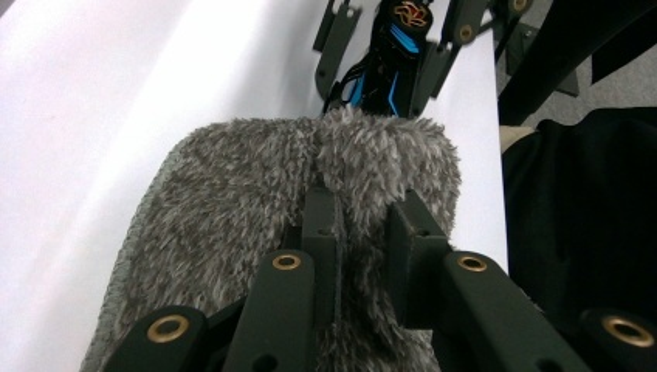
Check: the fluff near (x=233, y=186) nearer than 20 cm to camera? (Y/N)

Y

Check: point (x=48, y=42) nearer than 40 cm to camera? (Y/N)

Y

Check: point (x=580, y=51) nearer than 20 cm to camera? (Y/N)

N

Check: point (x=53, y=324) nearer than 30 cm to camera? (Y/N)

Y

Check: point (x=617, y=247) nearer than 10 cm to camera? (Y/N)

N

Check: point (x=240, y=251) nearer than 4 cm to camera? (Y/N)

N

